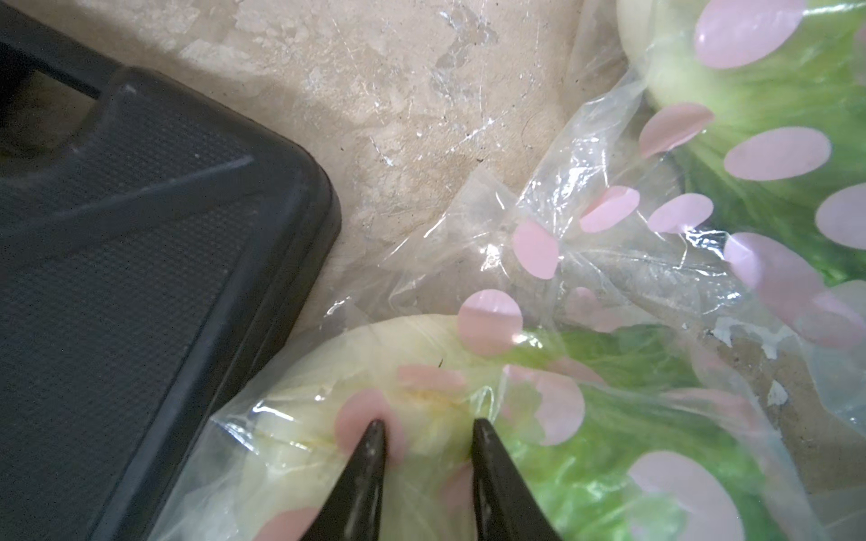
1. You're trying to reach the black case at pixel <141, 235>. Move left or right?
Left
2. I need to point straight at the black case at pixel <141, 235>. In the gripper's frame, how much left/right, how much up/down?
Left: 8.5 cm, up: 5.6 cm
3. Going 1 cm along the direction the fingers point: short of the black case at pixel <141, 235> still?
Yes
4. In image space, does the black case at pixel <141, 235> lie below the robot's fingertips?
No
